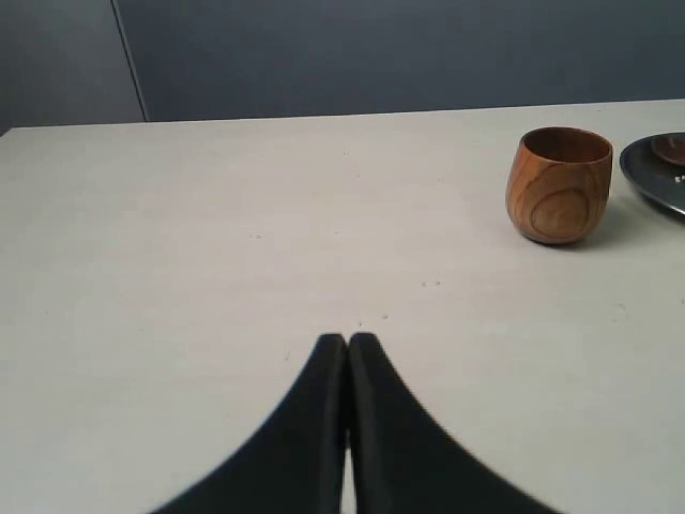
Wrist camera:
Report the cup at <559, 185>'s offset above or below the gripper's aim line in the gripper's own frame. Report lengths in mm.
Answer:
down: 31 millimeters
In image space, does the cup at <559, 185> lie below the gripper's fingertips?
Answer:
no
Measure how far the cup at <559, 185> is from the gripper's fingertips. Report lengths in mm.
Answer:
approximately 318 millimeters
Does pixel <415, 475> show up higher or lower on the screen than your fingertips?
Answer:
lower
